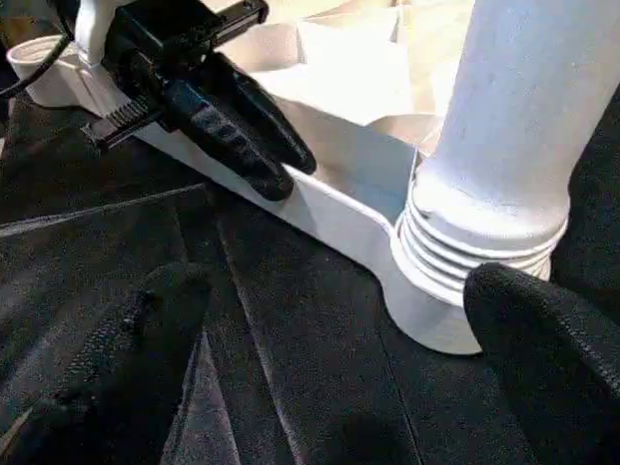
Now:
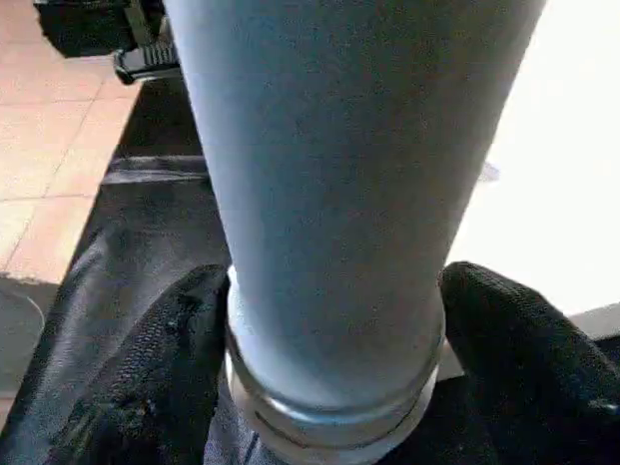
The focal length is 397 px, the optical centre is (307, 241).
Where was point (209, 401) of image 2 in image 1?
on the gripper
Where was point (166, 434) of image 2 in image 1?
on the gripper
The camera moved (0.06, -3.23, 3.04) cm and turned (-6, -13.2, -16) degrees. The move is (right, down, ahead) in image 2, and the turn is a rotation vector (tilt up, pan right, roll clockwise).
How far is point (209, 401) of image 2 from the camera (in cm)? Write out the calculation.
Same point in image 1: it moves with the camera, so can't triangulate
Depth by eye ≈ 7.9 cm
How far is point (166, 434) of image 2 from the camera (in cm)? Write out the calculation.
Same point in image 1: it moves with the camera, so can't triangulate
Depth by eye ≈ 6.2 cm
